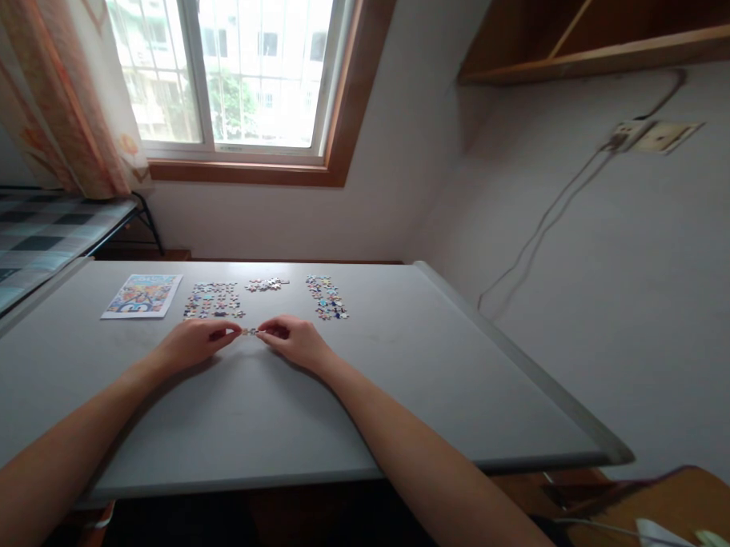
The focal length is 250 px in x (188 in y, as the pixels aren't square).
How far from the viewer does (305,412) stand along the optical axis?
0.303m

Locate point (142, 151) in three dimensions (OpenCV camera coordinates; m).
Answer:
(-0.866, -0.657, 0.804)

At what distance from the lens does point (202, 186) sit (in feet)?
3.345

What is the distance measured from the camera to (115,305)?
0.345m

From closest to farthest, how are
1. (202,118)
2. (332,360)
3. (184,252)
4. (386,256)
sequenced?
(332,360) < (202,118) < (184,252) < (386,256)

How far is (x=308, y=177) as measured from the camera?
3.865 ft

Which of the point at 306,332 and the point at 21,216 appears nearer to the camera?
the point at 306,332

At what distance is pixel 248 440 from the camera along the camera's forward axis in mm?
251

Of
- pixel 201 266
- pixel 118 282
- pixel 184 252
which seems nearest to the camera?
pixel 118 282

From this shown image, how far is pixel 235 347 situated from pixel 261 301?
0.451 feet

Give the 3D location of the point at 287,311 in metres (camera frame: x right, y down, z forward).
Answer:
(-0.142, 0.094, 0.454)

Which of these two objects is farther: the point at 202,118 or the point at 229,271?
the point at 202,118

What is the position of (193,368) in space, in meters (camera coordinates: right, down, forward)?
(-0.230, 0.177, 0.296)

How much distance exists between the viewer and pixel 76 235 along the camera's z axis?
0.596m

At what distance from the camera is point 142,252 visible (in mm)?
1000

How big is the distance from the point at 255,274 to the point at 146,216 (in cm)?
92.1

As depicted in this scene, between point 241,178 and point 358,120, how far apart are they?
1.858 ft

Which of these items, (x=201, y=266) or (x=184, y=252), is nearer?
(x=201, y=266)

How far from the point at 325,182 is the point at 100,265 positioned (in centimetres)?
105.1

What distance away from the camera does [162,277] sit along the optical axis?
1.421 feet

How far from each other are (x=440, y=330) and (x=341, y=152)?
104.4 cm

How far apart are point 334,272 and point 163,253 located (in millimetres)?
1137

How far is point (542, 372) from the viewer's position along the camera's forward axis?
18.82 inches
